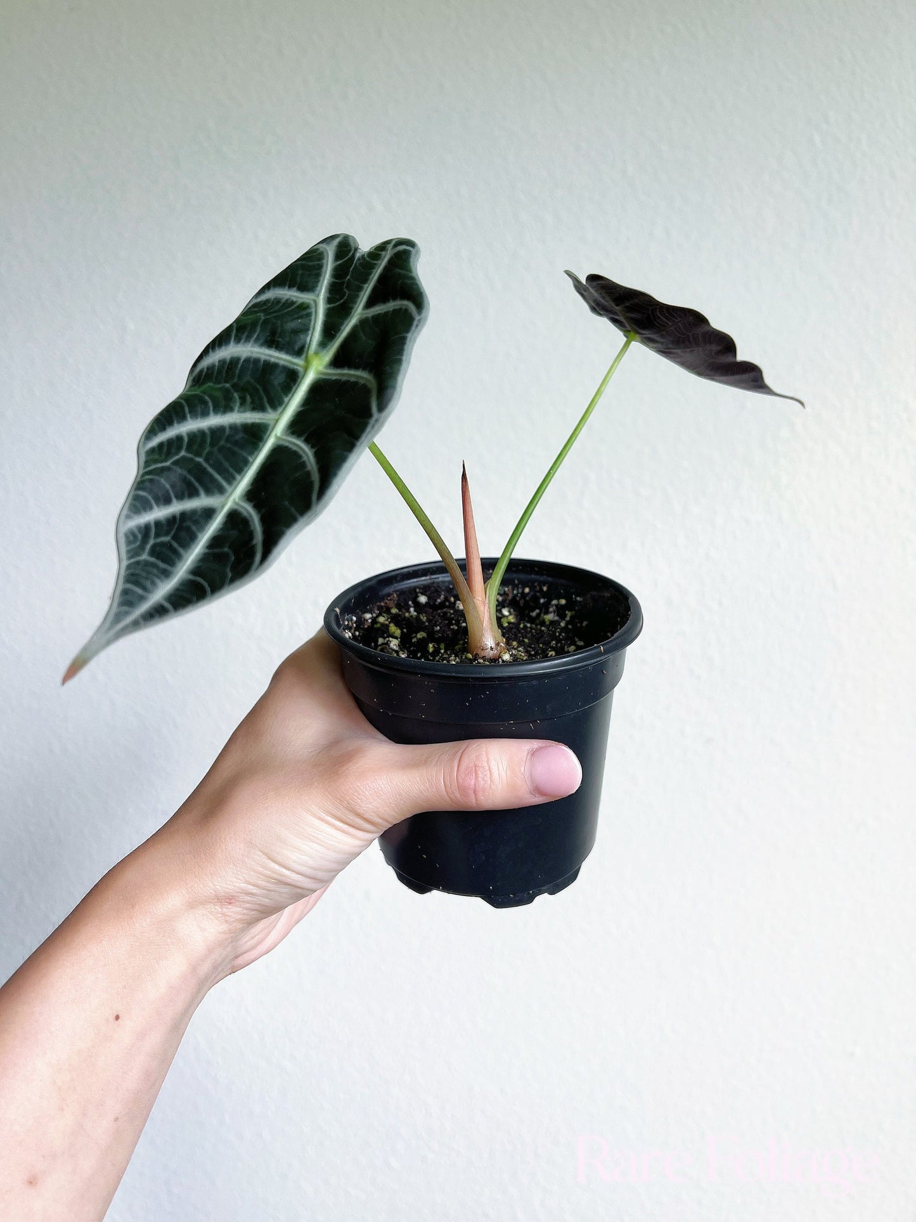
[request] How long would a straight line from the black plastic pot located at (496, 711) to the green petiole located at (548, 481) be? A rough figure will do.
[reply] 3 inches
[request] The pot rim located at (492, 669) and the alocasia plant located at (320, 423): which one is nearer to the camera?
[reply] the alocasia plant
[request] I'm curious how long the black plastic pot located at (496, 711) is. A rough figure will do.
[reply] 5 inches
